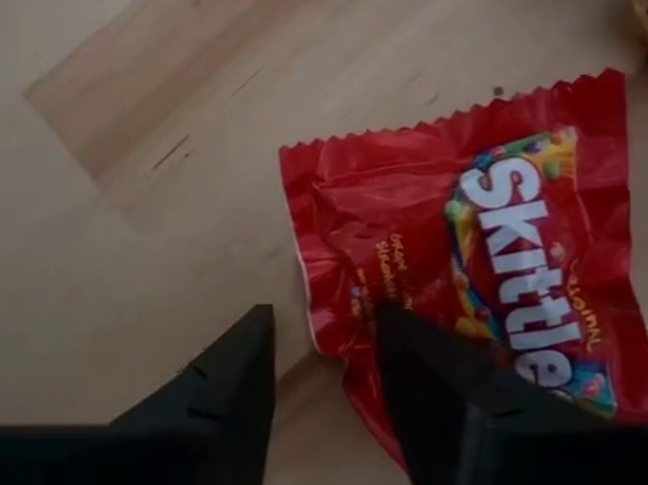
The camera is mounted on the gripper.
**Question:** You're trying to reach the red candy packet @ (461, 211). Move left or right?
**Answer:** right

